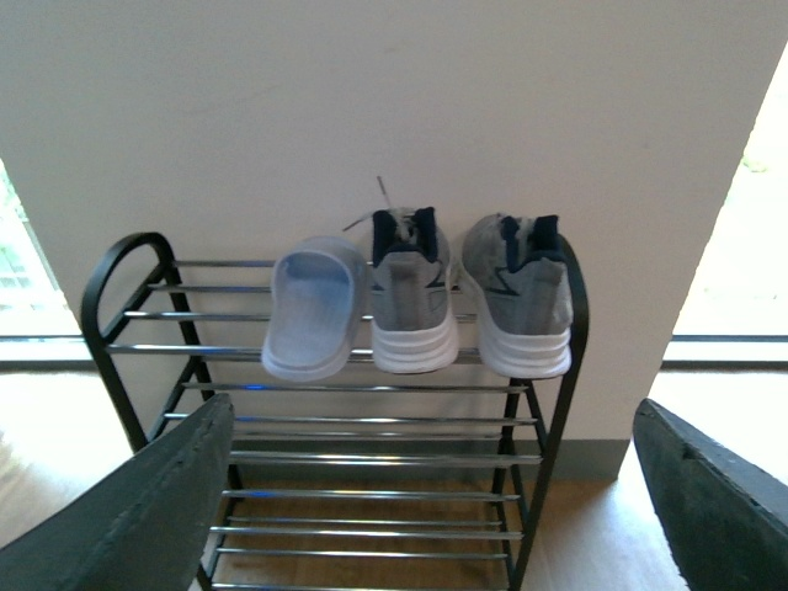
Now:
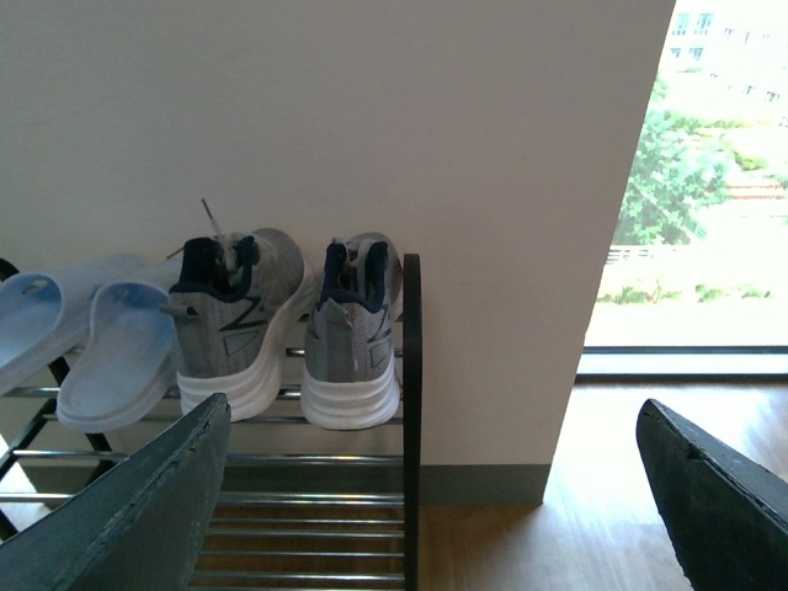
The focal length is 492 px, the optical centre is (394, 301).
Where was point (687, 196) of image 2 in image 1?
hidden
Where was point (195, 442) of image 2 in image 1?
on the gripper
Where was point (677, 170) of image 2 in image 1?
hidden
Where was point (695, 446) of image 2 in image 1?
on the gripper
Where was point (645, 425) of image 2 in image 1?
on the gripper
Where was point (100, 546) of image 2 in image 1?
on the gripper
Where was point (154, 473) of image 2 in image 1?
on the gripper
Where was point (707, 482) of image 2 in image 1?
on the gripper
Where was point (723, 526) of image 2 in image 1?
on the gripper
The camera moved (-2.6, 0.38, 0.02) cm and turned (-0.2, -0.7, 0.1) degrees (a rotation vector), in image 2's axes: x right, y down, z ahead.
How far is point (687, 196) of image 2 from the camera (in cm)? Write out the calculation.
Same point in image 1: hidden, so can't triangulate
Depth ≈ 109.2 cm
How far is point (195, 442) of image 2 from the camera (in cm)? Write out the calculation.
Same point in image 1: it moves with the camera, so can't triangulate
Depth ≈ 8.3 cm
